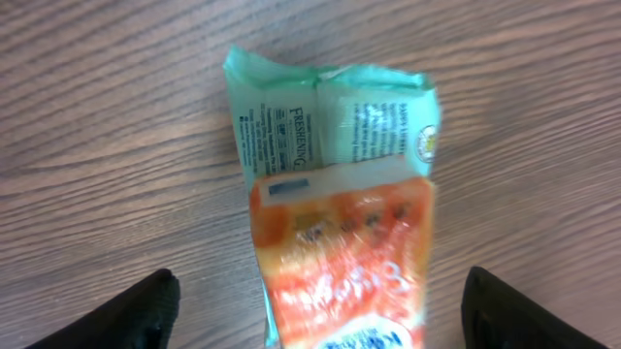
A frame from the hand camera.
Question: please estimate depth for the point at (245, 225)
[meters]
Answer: 0.231 m

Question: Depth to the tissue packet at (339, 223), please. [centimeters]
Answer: 8.7 cm

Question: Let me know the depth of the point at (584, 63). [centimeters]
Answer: 22.4 cm

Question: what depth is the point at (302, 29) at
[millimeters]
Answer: 193 mm

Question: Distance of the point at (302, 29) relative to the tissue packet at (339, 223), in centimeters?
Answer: 14.9 cm

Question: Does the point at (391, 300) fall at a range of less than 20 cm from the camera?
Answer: Yes

